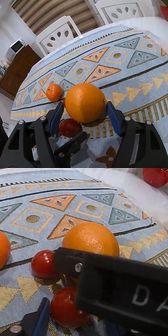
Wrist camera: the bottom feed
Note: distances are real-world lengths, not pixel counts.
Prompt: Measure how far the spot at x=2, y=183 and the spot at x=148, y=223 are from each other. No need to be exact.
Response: About 32 cm.

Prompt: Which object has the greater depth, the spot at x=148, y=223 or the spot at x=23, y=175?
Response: The spot at x=23, y=175.

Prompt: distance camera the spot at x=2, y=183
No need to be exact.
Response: About 26 cm.

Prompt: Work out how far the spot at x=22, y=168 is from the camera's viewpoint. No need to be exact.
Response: About 38 cm.

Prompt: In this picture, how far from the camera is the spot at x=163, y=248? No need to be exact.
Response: About 23 cm.

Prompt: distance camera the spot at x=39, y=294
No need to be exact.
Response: About 13 cm.

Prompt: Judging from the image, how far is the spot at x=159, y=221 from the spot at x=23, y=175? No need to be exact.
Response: About 36 cm.

